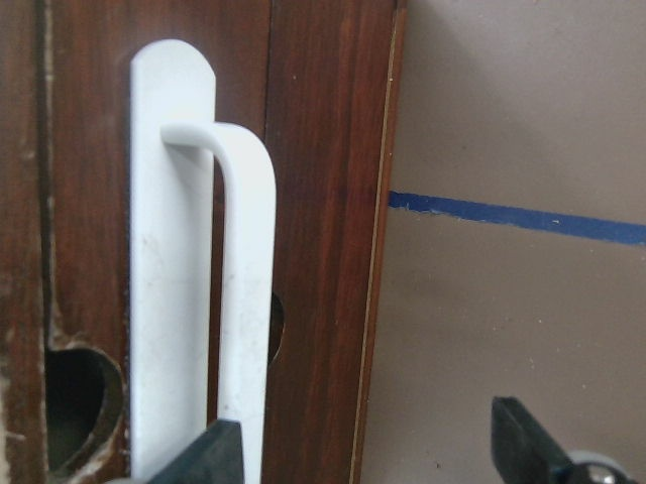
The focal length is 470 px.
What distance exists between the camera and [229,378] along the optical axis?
128mm

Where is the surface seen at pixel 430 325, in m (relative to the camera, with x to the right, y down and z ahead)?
(0.061, 0.047, 0.270)

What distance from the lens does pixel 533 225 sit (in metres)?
0.23

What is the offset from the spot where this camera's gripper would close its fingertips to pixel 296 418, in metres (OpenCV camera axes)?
(-0.026, 0.029, 0.070)

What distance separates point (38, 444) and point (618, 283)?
23.4cm

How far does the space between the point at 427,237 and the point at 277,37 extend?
141 millimetres

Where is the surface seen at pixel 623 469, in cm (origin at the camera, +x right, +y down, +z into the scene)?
(14.3, 10.8, 22.3)

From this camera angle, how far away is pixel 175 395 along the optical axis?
0.15 metres

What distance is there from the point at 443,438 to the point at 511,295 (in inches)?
3.72

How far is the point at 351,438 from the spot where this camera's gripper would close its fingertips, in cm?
14.1

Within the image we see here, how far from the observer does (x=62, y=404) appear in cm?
12.3

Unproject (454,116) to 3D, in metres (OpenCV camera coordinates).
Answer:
(0.070, -0.068, 0.251)

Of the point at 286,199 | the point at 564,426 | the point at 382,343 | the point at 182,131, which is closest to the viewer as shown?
the point at 182,131

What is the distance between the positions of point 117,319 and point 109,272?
14mm

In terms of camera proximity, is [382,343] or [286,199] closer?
[286,199]

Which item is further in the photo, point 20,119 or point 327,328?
point 327,328

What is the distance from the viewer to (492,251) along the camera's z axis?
24.7 centimetres

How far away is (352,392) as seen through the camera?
278 mm

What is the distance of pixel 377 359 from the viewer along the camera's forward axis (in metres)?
0.29

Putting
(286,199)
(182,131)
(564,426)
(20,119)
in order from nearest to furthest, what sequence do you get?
(20,119) → (182,131) → (286,199) → (564,426)

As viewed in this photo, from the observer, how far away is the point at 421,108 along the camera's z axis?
26.0cm

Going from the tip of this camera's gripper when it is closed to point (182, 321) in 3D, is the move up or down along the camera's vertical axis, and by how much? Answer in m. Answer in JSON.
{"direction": "up", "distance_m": 0.034}

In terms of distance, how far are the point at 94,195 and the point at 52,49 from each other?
35mm

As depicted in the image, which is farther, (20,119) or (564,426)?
(564,426)

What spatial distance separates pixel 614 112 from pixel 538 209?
0.176ft

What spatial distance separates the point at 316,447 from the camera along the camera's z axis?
9.95 inches

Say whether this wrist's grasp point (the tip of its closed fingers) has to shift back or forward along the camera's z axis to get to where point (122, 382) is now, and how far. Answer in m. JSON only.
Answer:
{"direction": "back", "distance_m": 0.023}
